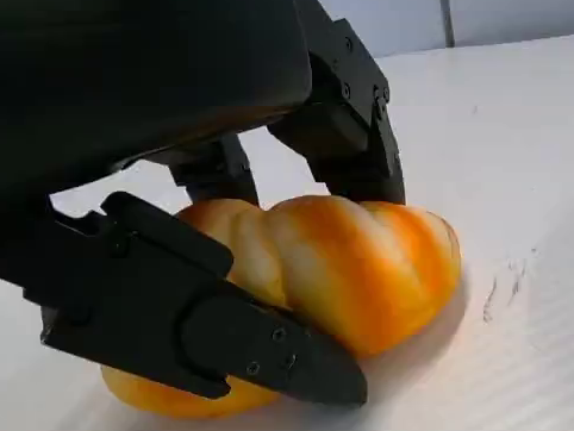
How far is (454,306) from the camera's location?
15.1 centimetres

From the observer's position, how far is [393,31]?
0.467 m

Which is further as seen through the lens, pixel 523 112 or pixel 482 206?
pixel 523 112

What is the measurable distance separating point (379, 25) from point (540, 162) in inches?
12.25

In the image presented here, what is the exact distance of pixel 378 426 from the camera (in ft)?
0.398

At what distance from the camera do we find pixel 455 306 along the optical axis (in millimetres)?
151

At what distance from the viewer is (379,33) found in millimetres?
477

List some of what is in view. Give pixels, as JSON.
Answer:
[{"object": "glossy orange-and-white twisted bread roll", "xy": [335, 268]}]

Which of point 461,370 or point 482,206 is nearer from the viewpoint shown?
point 461,370

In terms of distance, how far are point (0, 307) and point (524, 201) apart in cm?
25.7

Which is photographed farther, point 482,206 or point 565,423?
point 482,206

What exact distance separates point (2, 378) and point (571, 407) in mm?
204

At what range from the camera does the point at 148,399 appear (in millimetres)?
134

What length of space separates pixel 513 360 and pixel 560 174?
108 mm

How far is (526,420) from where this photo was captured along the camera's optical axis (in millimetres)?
109

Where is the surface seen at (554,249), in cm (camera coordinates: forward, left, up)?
(15.7, -9.3, -1.2)

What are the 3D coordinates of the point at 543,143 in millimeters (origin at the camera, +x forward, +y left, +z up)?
(225, -128, 36)

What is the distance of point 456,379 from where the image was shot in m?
0.125
